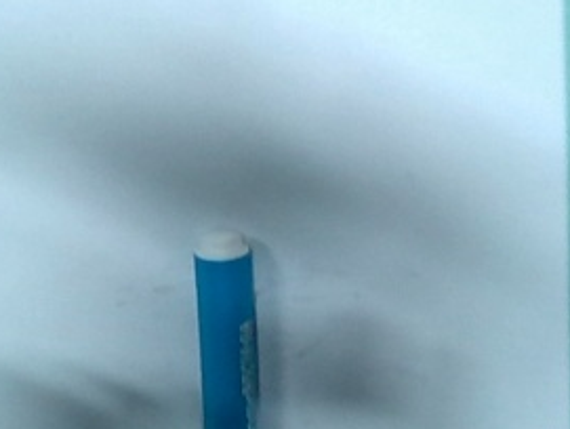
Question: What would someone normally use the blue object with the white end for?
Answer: Probably writing or drawing

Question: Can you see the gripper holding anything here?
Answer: No, no gripper is visible

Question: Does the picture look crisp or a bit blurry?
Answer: A bit blurry

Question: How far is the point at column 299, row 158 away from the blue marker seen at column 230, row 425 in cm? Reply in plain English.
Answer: roughly 7.9 centimeters

